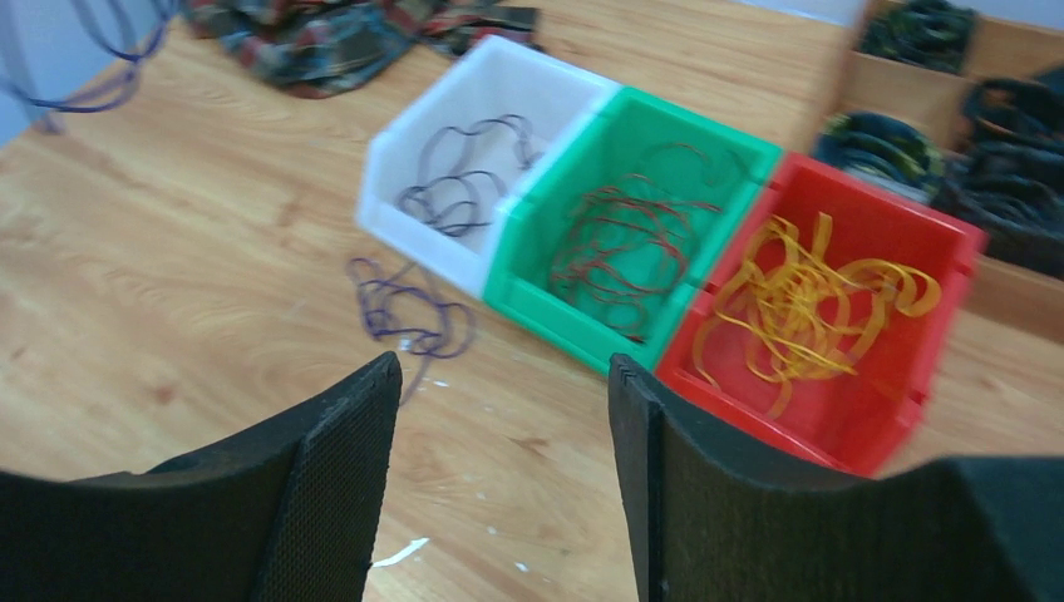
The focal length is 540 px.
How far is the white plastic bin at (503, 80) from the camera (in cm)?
41.5
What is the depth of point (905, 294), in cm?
31.9
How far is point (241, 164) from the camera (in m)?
0.486
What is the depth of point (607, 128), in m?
0.375
